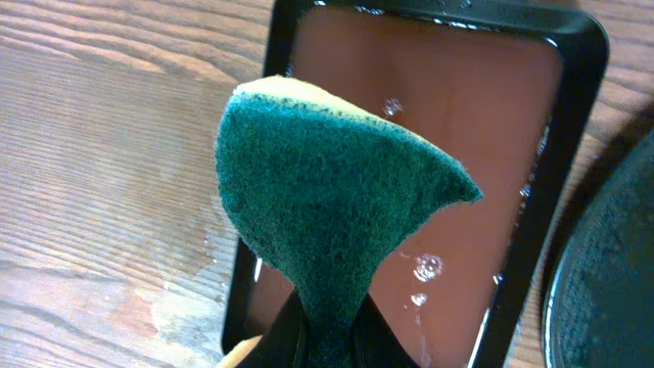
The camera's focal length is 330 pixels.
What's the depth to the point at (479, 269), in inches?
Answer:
9.3 in
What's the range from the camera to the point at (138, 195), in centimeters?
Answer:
27.7 cm
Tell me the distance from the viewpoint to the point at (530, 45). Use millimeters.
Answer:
209 mm
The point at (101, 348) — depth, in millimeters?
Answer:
306 mm
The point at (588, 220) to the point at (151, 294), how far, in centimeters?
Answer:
34.4 cm
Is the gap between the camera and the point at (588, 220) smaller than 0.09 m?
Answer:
Nope
